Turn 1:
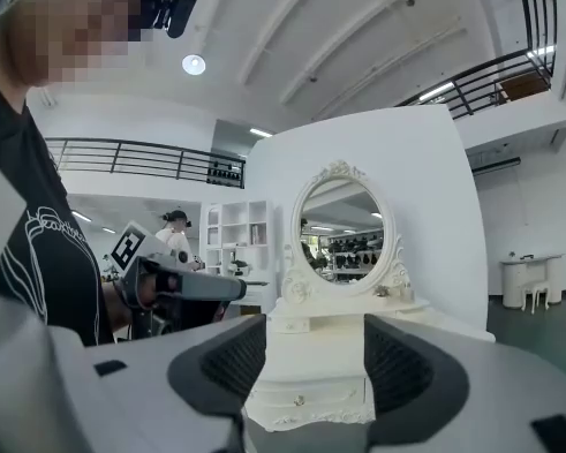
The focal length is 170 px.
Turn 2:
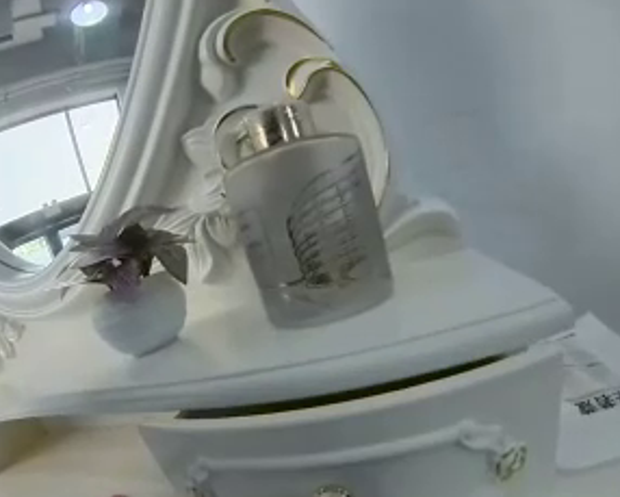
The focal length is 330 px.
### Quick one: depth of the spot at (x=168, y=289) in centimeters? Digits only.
18.8

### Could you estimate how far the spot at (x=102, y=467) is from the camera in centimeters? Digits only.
22.2

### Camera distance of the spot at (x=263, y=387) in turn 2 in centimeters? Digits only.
10.5

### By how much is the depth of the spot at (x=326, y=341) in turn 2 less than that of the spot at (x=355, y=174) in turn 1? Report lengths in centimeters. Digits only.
72.6

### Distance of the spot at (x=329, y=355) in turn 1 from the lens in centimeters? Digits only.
47.8

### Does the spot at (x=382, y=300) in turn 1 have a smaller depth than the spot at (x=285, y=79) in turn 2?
no

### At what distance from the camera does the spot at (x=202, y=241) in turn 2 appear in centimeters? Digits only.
25.4

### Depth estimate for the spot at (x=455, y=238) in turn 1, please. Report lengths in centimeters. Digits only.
66.1

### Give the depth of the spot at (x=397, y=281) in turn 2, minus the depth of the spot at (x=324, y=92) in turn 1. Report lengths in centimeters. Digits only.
-430.9

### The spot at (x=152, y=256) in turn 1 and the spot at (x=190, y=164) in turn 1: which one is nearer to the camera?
spot at (x=152, y=256) in turn 1

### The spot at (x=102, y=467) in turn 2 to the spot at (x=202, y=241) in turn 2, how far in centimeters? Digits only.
22.0

